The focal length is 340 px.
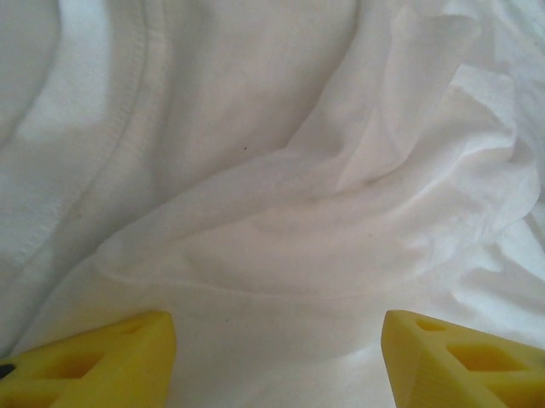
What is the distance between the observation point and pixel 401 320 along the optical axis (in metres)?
0.082

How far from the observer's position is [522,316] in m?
0.231

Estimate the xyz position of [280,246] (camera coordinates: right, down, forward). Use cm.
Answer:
(0.3, 1.5, 12.0)

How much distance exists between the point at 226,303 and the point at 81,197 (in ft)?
0.177

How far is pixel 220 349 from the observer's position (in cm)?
10.8

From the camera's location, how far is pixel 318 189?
12.8 cm

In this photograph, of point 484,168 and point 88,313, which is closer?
point 88,313

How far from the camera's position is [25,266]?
0.080 m

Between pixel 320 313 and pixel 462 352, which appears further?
pixel 320 313

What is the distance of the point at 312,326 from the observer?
0.130 meters

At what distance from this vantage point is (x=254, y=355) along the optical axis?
0.377 feet

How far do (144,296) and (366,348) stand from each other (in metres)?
0.103

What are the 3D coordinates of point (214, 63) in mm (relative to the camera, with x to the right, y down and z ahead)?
(-20, -47, 111)

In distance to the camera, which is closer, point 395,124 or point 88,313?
point 88,313

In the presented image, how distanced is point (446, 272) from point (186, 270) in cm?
14.9

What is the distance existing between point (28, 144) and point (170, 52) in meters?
0.048

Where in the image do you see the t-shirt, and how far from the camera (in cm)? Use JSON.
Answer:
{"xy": [281, 195], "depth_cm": 11.7}

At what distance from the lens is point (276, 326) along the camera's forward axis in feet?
0.396
